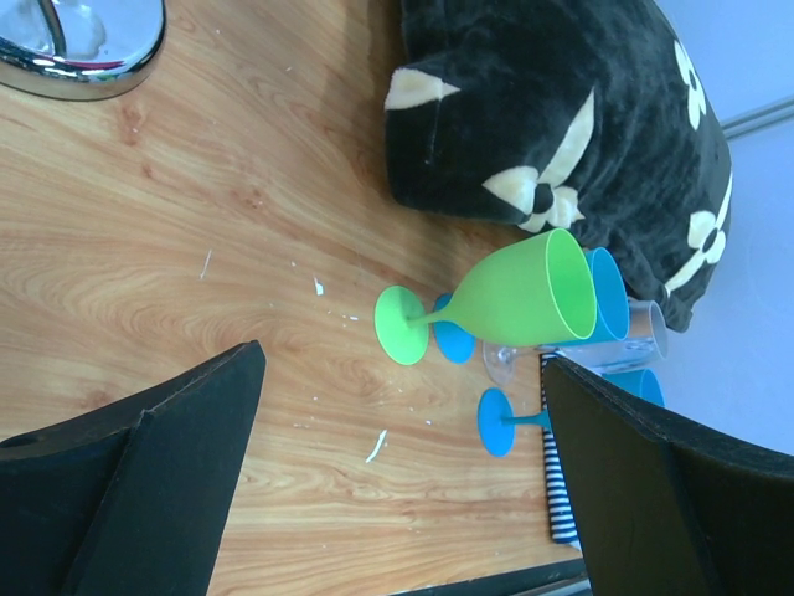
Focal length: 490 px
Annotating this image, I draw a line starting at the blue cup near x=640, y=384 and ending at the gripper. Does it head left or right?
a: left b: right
a
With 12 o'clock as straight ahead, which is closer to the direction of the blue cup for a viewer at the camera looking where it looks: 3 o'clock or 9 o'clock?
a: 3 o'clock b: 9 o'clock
a
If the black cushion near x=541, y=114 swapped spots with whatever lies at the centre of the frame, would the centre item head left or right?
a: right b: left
a
